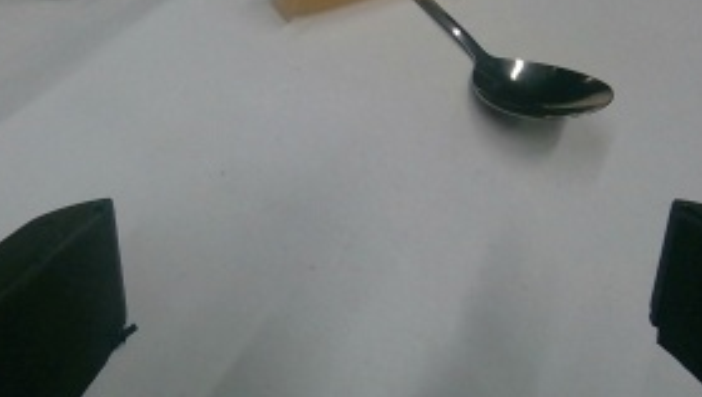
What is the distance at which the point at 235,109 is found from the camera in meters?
0.173

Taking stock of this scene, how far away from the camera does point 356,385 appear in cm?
12.7

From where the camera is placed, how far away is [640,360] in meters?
0.140

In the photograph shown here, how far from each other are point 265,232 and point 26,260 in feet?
0.276

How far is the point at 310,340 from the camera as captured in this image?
5.20 inches

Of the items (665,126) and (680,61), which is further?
(680,61)

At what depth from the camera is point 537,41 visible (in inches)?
8.47

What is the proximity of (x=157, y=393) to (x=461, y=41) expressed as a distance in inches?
6.27

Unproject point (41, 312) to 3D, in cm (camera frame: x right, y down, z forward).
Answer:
(-3.8, 1.4, 6.6)

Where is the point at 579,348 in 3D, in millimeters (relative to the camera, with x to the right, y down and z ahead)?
(58, 38, 140)

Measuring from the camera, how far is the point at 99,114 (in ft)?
0.541

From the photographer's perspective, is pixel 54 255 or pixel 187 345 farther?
pixel 187 345

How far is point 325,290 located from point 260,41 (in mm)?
100

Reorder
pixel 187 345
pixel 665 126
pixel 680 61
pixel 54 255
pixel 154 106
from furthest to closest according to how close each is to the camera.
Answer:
pixel 680 61 > pixel 665 126 > pixel 154 106 > pixel 187 345 > pixel 54 255

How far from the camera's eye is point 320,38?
20.0cm

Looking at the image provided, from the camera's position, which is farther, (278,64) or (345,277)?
(278,64)

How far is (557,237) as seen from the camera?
159 mm

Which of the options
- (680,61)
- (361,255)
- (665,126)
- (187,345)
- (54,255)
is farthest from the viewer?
(680,61)

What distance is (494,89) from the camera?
182mm

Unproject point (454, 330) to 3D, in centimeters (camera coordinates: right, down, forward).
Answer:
(2.6, 3.3, 13.8)

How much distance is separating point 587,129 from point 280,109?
0.344 ft

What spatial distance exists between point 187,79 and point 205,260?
0.069 metres
